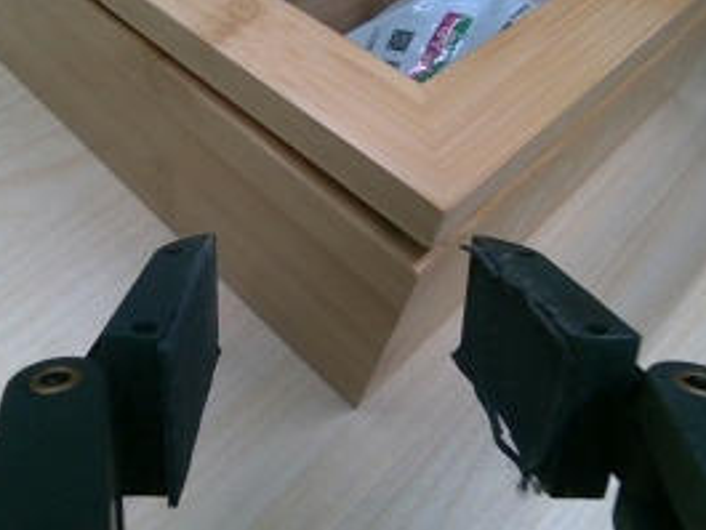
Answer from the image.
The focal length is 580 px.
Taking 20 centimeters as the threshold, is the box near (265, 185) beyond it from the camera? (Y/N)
N

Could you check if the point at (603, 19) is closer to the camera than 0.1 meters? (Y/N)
N

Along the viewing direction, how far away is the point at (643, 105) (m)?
0.220 meters

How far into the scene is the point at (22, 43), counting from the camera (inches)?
7.9 inches

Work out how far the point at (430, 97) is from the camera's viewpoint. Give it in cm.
11.7 centimeters

